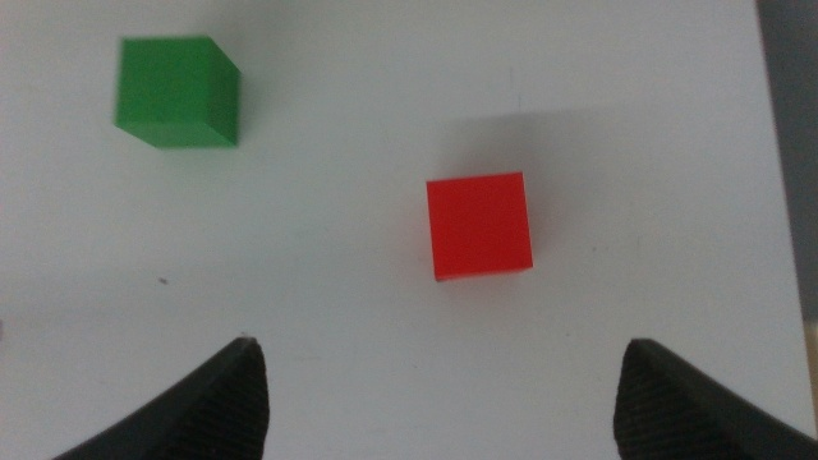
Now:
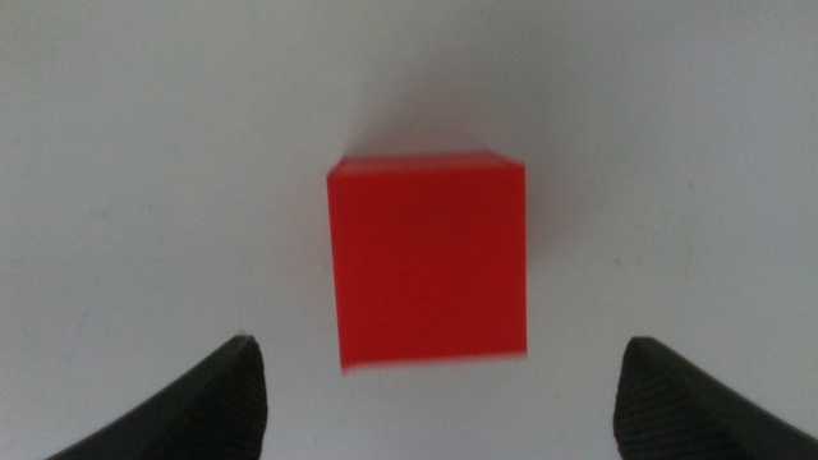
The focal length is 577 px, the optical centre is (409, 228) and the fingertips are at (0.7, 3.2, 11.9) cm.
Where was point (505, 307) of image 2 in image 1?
[517, 243]
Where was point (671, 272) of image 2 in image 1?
[628, 254]
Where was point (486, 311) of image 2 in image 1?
[507, 245]
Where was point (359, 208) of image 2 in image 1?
[443, 199]
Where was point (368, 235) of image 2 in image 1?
[447, 211]
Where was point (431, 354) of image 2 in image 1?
[481, 270]
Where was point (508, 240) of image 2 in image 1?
[516, 209]
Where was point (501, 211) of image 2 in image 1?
[512, 195]
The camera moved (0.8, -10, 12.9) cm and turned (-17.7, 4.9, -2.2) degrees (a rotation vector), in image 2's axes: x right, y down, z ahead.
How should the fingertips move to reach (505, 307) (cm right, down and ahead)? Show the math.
Same point in image 1: (517, 243)
Lens distortion: small
With the camera's turn undone = (517, 243) rotated by (17.7, -4.9, 2.2) degrees = (472, 65)
Shift in y = 65 - 307 = -242 px
Pixels from centre = 65 - 228 = -163 px
Depth = (focal length × move down - pixels from centre × move ahead) / shift = (577 × (-10) - (-163) × 12.9) / (-242) = (-5770 - (-2102.7)) / (-242) = -3667.3 / (-242) = 15.2 cm
Right of the camera = (x - centre x) × depth / focal length = (505 - 409) × 15.2 / 577 = 2.5 cm
Down from the camera = (y - centre y) × depth / focal length = (307 - 228) × 15.2 / 577 = 2.1 cm
Offset = (right, down, depth) - fingertips = (2.5, 2.1, 15.2) - (0.7, 3.2, 11.9) = (1.8, -1.1, 3.3) cm
Between the fingers? no
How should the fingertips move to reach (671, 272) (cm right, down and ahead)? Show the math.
Same point in image 1: (628, 254)
Lens distortion: small
With the camera's turn undone = (628, 254) rotated by (17.7, -4.9, 2.2) degrees = (581, 82)
Shift in y = 82 - 272 = -190 px
Pixels from centre = 82 - 228 = -146 px
Depth = (focal length × move down - pixels from centre × move ahead) / shift = (577 × (-10) - (-146) × 12.9) / (-190) = (-5770 - (-1883.4)) / (-190) = -3886.6 / (-190) = 20.5 cm
Right of the camera = (x - centre x) × depth / focal length = (671 - 409) × 20.5 / 577 = 9.3 cm
Down from the camera = (y - centre y) × depth / focal length = (272 - 228) × 20.5 / 577 = 1.6 cm
Offset = (right, down, depth) - fingertips = (9.3, 1.6, 20.5) - (0.7, 3.2, 11.9) = (8.6, -1.6, 8.6) cm
Between the fingers? no
